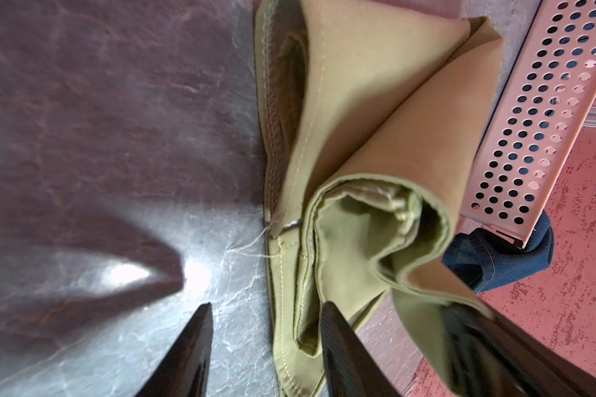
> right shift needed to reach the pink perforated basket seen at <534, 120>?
Yes
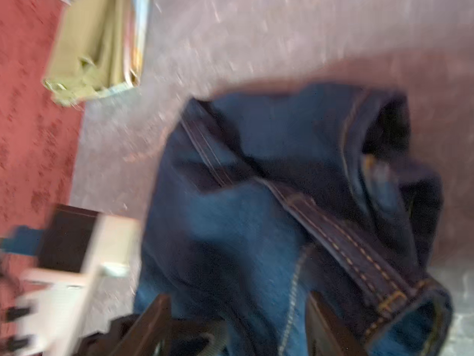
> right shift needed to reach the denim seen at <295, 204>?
Yes
